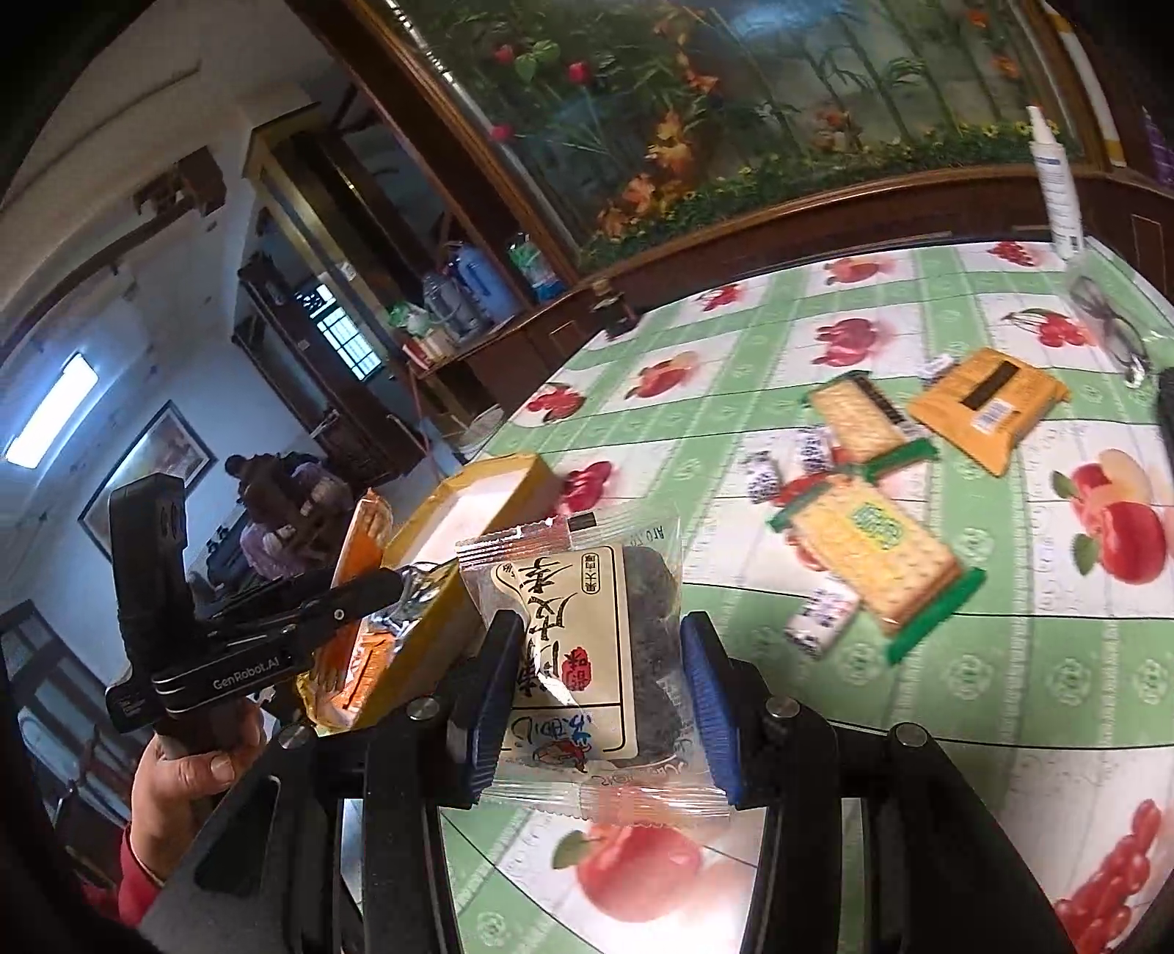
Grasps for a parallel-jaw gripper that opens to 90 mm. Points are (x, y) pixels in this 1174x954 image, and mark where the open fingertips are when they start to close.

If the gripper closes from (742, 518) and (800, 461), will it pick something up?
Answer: No

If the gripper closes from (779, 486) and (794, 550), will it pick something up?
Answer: No

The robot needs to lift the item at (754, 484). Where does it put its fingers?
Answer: [[734, 494], [792, 473]]

